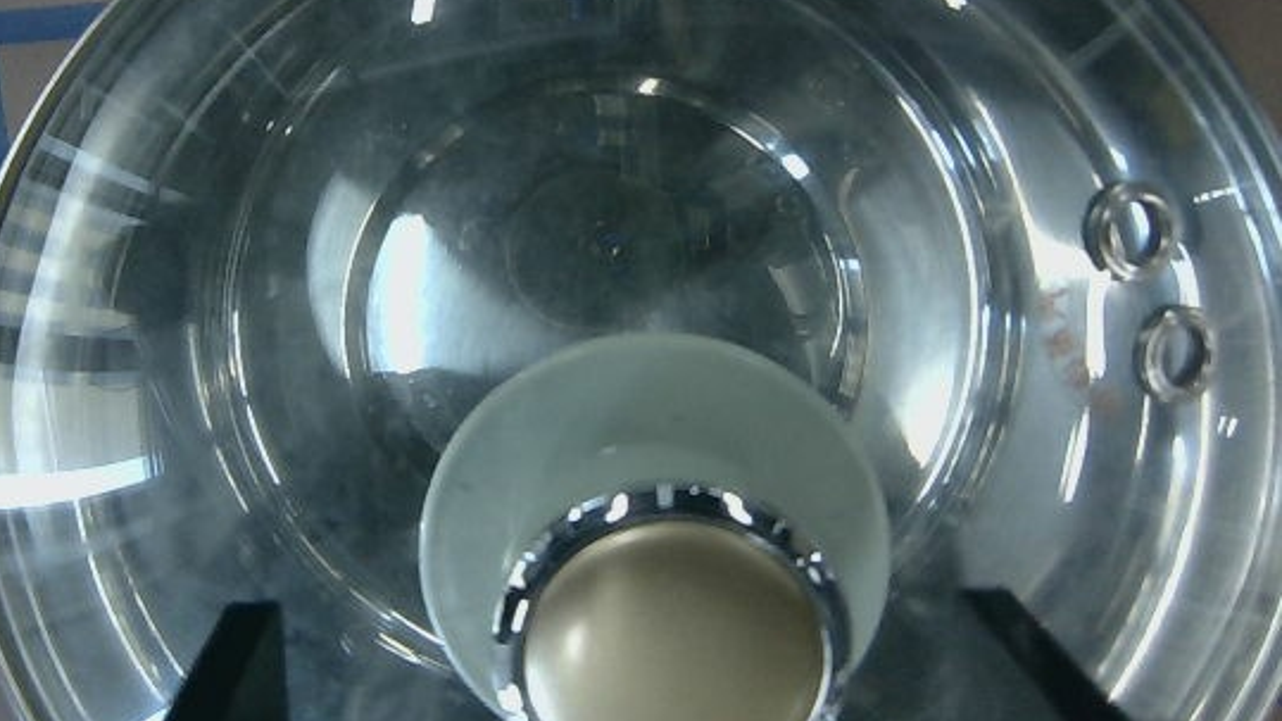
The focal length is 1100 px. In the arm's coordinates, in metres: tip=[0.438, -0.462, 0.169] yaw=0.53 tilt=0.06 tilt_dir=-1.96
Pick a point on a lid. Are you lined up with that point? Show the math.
Lid: pixel (386, 182)
Going straight down, the gripper lands at: (609, 617)
Gap right in the image ≈ -0.051 m
Gap up in the image ≈ 0.052 m
Image right, in the arm's axes = (cos(yaw), sin(yaw)) = (cos(0.53), sin(0.53)) = (0.863, 0.506)
Image up, in the arm's axes = (-sin(yaw), cos(yaw)) = (-0.506, 0.863)
Move = gap right * image right + gap up * image up = -0.051 * (0.863, 0.506) + 0.052 * (-0.506, 0.863) = (-0.070, 0.019) m
New position = tip + move = (0.438, -0.462) + (-0.070, 0.019) = (0.368, -0.443) m
Length of the move = sqrt((-0.070)^2 + 0.019^2) = 0.073 m
Lined up (within 0.02 m)? 0.073 >= 0.02, so no
